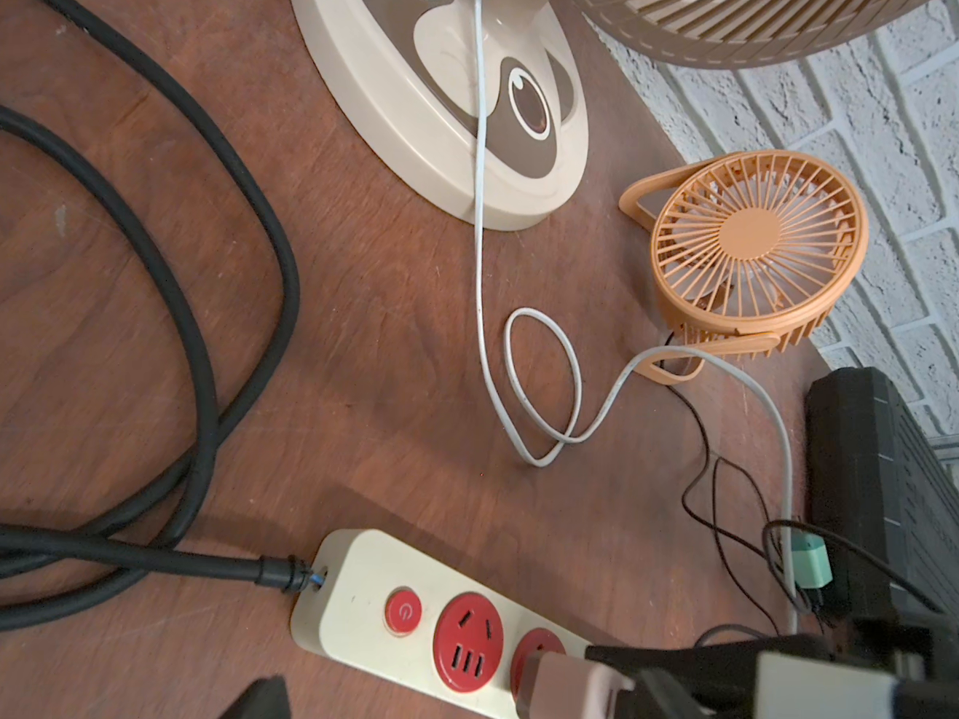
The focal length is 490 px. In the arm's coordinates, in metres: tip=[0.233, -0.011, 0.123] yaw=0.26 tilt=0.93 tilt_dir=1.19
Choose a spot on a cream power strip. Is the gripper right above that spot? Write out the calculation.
Cream power strip: at (399, 616)
Where the gripper would land: (271, 616)
Gap right in the picture ≈ 0.038 m
Gap up in the picture ≈ 0.000 m
Picture right, in the arm's axes = (cos(yaw), sin(yaw)) = (cos(0.26), sin(0.26)) = (0.966, 0.257)
Picture up, in the arm's axes = (-sin(yaw), cos(yaw)) = (-0.257, 0.966)
Move = gap right × picture right + gap up × picture up = 0.038 × (0.966, 0.257) + 0.000 × (-0.257, 0.966) = (0.037, 0.010) m
Target = tip + move = (0.233, -0.011) + (0.037, 0.010) = (0.270, -0.001) m
Distance to move = √(0.037² + 0.010²) = 0.038 m
Lined up (within 0.02 m)? 0.038 ≥ 0.02, so no
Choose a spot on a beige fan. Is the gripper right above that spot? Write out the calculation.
Beige fan: at (759, 231)
Where the gripper would land: (271, 616)
Gap right in the picture ≈ 0.275 m
Gap up in the picture ≈ 0.214 m
Picture right, in the arm's axes = (cos(yaw), sin(yaw)) = (cos(0.26), sin(0.26)) = (0.966, 0.257)
Picture up, in the arm's axes = (-sin(yaw), cos(yaw)) = (-0.257, 0.966)
Move = gap right × picture right + gap up × picture up = 0.275 × (0.966, 0.257) + 0.214 × (-0.257, 0.966) = (0.211, 0.277) m
Target = tip + move = (0.233, -0.011) + (0.211, 0.277) = (0.444, 0.266) m
Distance to move = √(0.211² + 0.277²) = 0.348 m
Lined up (within 0.02 m)? 0.348 ≥ 0.02, so no
